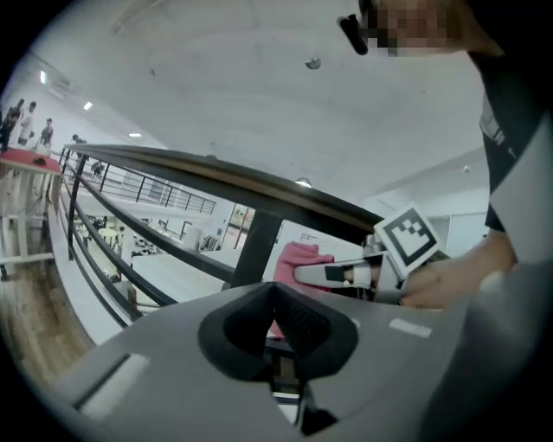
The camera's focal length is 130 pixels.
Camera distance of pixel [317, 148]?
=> That's 330 centimetres.
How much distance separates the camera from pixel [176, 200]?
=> It's 453 centimetres away.
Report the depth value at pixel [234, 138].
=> Close to 383 centimetres.
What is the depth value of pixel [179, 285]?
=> Somewhere near 161 centimetres.
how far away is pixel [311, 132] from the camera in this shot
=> Looks like 281 centimetres.
